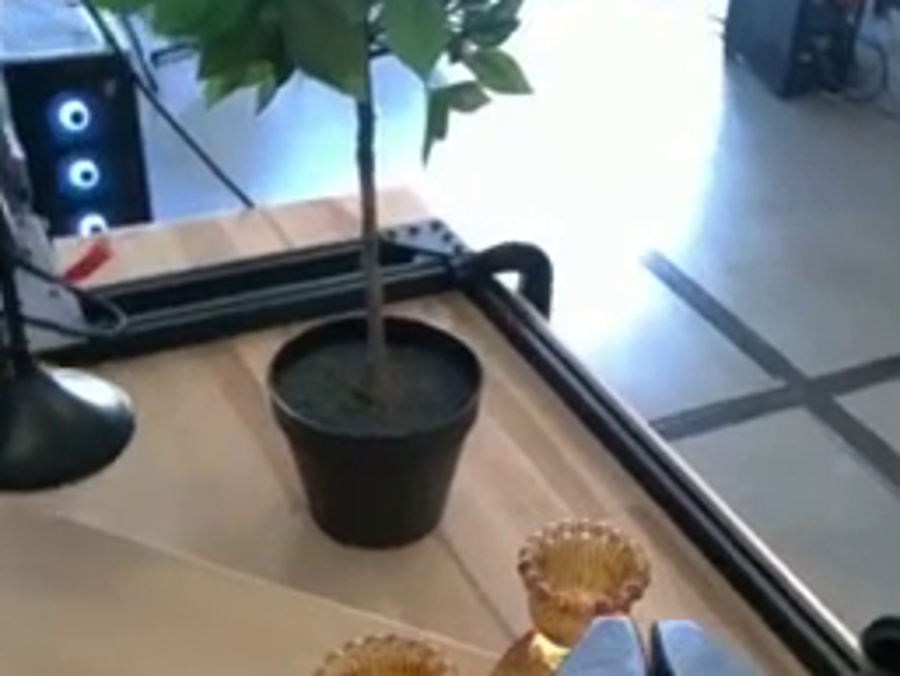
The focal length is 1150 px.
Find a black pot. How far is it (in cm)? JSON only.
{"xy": [372, 453], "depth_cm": 61.0}
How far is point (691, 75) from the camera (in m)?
3.71
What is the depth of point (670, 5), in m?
4.19
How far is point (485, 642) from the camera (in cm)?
62.9
